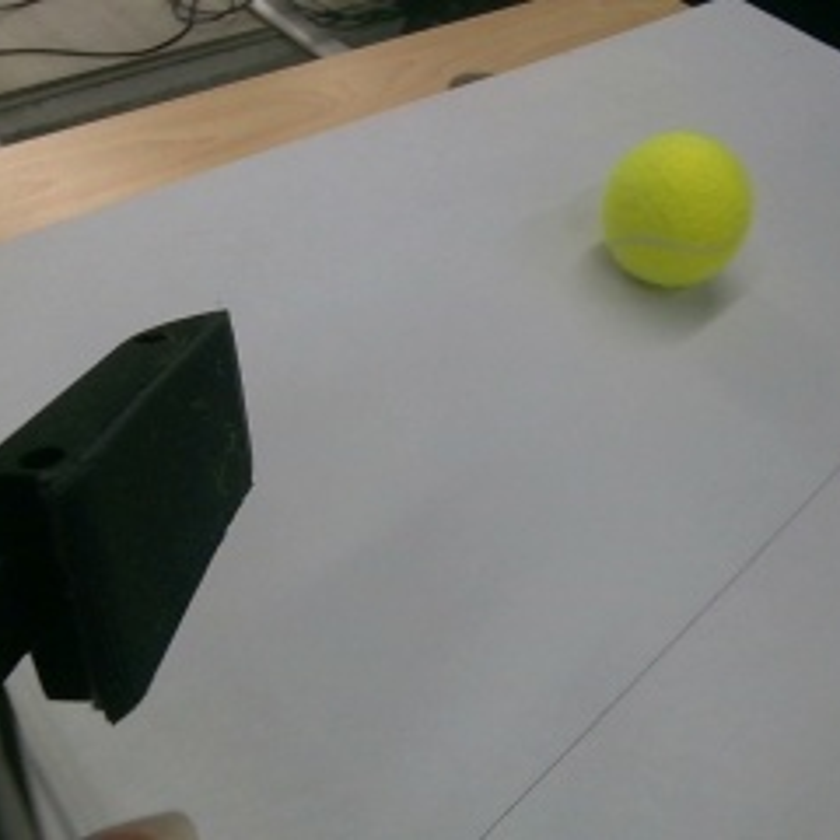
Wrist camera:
Can you tell whether the tennis ball is broader than 11 cm?
No

